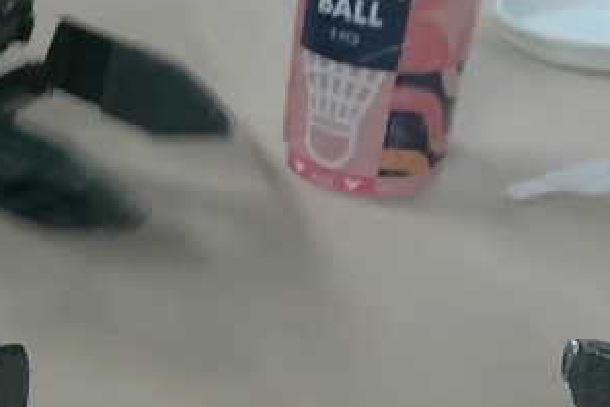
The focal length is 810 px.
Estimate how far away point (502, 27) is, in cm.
46.4
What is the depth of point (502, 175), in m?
0.329
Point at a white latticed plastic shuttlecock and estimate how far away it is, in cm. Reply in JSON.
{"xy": [344, 93], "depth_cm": 29.1}
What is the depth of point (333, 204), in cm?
30.4
